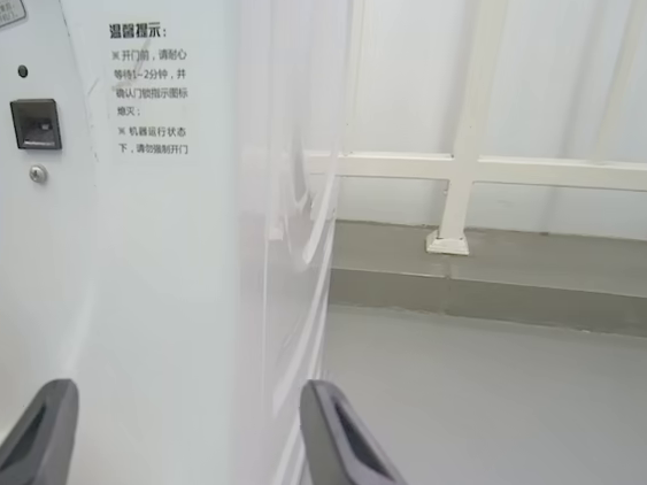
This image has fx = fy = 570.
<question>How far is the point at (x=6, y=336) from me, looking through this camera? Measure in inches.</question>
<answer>I'd say 10.7 in.</answer>
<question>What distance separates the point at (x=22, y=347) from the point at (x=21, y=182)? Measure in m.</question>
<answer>Best guess: 0.096 m.</answer>
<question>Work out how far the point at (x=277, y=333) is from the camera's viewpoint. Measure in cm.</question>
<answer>Approximately 32.4 cm.</answer>
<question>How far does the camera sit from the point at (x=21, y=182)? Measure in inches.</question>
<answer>It's about 9.3 in away.</answer>
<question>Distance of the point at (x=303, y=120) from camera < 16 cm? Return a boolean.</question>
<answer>false</answer>
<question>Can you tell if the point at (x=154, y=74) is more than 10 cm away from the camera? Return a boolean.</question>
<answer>true</answer>
